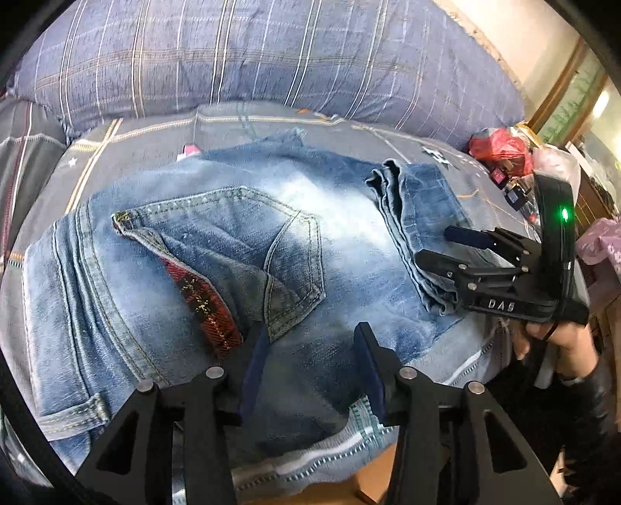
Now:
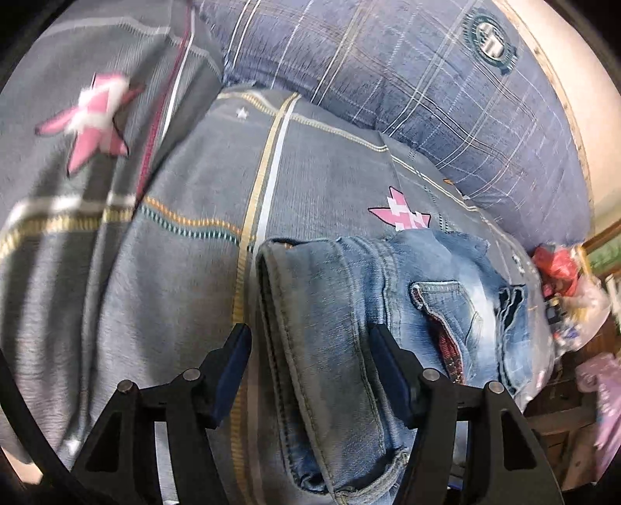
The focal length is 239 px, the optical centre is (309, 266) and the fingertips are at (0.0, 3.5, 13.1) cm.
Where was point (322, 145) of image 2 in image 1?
[128, 148]
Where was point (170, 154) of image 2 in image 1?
[23, 220]
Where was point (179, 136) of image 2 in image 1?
[28, 205]
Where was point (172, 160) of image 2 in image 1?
[24, 223]
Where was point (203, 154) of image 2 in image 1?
[42, 208]
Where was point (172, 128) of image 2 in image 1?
[20, 203]
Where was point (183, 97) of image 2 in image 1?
[22, 177]
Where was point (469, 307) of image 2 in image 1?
[272, 209]
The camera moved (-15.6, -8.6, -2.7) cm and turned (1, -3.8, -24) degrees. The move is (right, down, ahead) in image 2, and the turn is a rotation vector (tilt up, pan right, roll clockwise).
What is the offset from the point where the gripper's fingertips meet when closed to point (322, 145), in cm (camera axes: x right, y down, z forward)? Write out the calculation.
In image 1: (128, 148)
Lens distortion: too large to triangulate
Estimated depth ~ 25.5 cm
Right of the camera ~ 1.5 cm
Down from the camera ~ -14.2 cm
Offset = (right, down, depth) - fingertips = (1.5, -14.2, 25.5) - (0.0, 3.5, 13.1) = (1.5, -17.7, 12.4) cm
Between the fingers? no
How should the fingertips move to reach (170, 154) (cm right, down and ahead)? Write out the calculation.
In image 1: (23, 220)
Lens distortion: too large to triangulate
Estimated depth ~ 16.1 cm
Right of the camera ~ -11.8 cm
Down from the camera ~ -9.5 cm
Offset = (right, down, depth) - fingertips = (-11.8, -9.5, 16.1) - (0.0, 3.5, 13.1) = (-11.8, -13.0, 3.0) cm
Between the fingers? no
